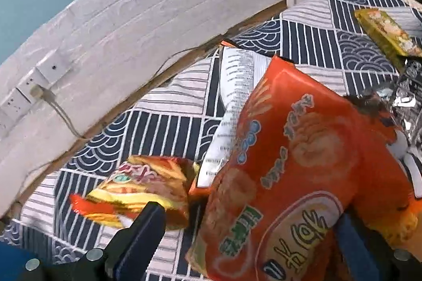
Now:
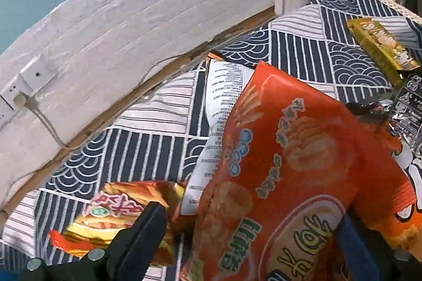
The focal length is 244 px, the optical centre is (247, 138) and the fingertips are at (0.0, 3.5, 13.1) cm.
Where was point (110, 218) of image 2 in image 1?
[131, 184]
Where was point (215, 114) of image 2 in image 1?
[229, 94]
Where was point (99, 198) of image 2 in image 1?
[122, 167]
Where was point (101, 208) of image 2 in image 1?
[124, 175]
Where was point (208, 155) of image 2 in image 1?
[224, 130]
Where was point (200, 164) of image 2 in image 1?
[216, 139]
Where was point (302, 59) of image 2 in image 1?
[312, 47]
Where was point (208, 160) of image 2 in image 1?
[224, 135]
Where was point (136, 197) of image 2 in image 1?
[157, 169]
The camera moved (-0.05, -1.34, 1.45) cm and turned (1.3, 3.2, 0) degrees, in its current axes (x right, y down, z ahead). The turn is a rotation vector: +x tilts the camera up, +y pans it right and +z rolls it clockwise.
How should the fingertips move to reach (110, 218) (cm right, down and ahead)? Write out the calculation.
In image 1: (131, 184)
Lens distortion: too large to triangulate
Depth ≈ 11.8 cm
Right of the camera ≈ -7.8 cm
Down from the camera ≈ 4.6 cm
From the fingertips = (right, down, depth) - fingertips = (-7.8, 4.6, 11.8) - (0.0, 3.5, 13.1) = (-7.8, 1.1, -1.3) cm
Between the fingers? no
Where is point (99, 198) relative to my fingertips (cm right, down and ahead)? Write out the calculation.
In image 1: (122, 167)
Lens distortion: too large to triangulate
Depth ≈ 13.0 cm
Right of the camera ≈ -9.4 cm
Down from the camera ≈ 3.8 cm
From the fingertips = (right, down, depth) - fingertips = (-9.4, 3.8, 13.0) - (0.0, 3.5, 13.1) = (-9.4, 0.3, -0.1) cm
Between the fingers? no
